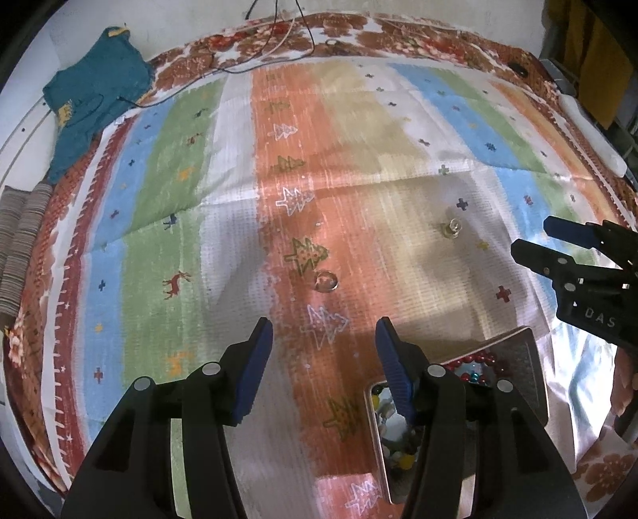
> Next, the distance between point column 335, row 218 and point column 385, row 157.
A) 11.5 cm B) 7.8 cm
A)
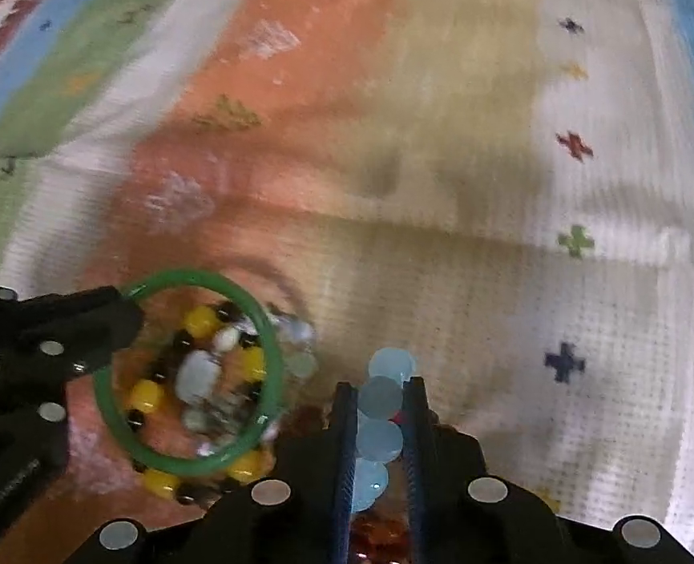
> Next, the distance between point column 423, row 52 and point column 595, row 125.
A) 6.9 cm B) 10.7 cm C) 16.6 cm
B)
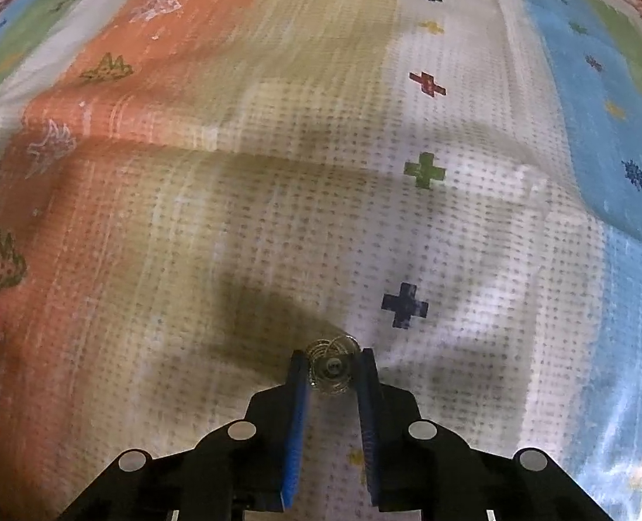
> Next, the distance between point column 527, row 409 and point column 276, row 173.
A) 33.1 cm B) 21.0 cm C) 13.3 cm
C)
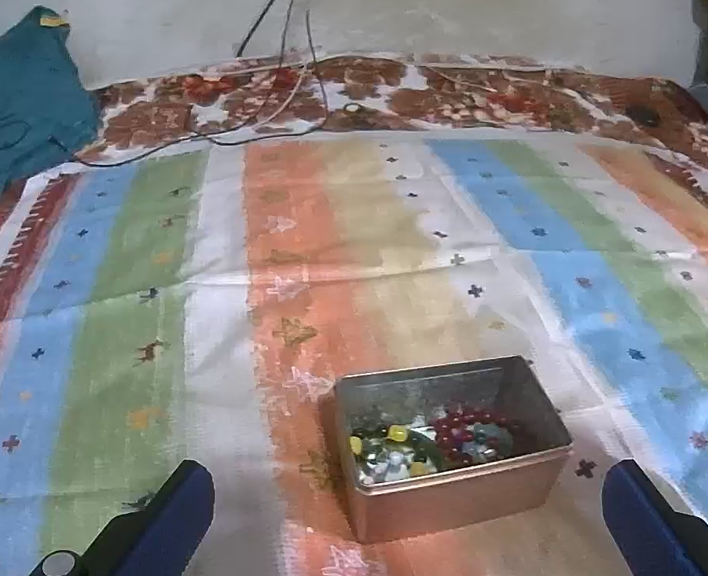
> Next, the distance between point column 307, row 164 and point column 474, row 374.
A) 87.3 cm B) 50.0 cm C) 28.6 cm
B)
